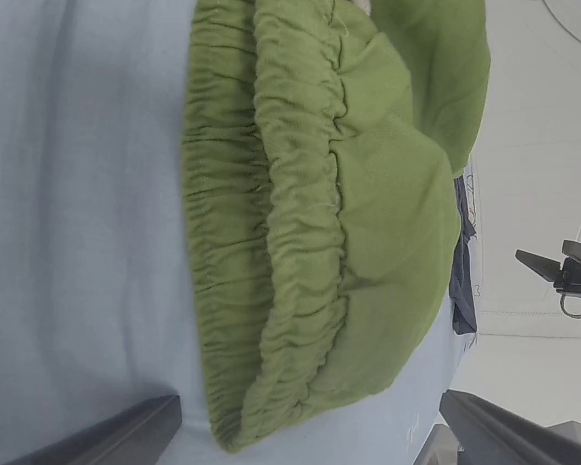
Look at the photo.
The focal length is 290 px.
Comparing how far pixel x=542, y=196 and pixel x=431, y=395 are from the camera, the nearer is pixel x=431, y=395.
The depth offset of pixel x=559, y=182 relative to pixel x=188, y=337 is 22 inches.
The camera is separated from pixel x=483, y=201 by 32 inches.
From the lens, pixel x=156, y=207 is about 3 inches away.
The camera sees pixel x=124, y=348 at a depth of 3 inches.
